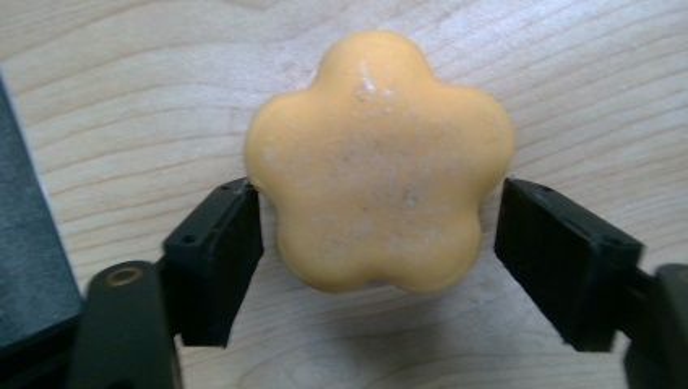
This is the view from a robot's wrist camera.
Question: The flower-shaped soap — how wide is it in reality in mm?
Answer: 56 millimeters.

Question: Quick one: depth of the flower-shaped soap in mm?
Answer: 71 millimeters.

